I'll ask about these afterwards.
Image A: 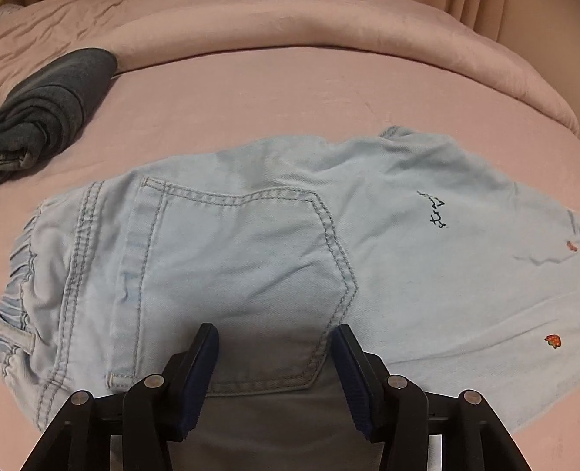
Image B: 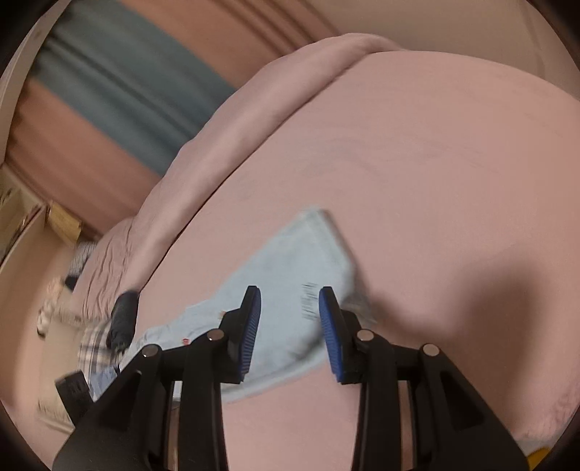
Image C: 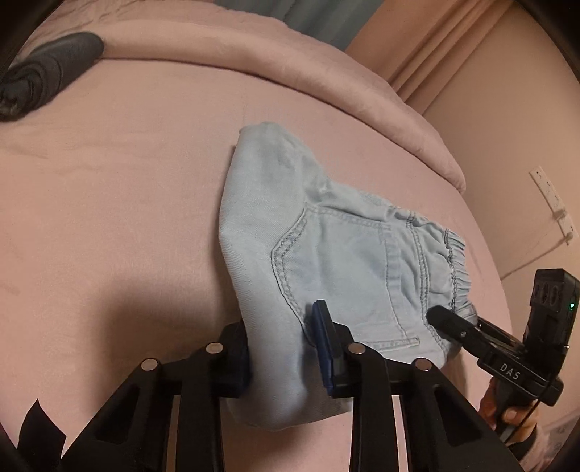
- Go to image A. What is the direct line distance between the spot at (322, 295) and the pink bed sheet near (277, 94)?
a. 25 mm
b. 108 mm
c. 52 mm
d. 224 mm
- d
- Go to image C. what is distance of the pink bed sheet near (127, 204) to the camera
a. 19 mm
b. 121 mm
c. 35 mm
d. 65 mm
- b
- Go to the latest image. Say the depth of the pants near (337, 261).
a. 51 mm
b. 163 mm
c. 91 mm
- b
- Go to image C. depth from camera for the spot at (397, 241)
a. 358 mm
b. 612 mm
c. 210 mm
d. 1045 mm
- c
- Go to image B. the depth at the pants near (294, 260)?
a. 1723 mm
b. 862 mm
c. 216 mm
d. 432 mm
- c
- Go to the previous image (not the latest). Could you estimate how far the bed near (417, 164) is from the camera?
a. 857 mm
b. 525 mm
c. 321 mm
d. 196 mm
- d
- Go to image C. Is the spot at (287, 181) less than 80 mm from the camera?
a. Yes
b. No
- b
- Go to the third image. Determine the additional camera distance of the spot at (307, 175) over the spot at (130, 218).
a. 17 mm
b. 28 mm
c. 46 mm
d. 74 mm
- d
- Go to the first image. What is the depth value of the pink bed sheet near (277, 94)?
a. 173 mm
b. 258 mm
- b
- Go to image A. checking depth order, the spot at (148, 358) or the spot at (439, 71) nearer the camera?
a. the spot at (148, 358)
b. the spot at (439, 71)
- a
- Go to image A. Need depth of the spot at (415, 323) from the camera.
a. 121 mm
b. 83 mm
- a
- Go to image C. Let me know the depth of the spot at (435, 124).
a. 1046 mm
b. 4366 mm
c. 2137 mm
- a
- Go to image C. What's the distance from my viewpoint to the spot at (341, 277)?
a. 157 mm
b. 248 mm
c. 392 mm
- a
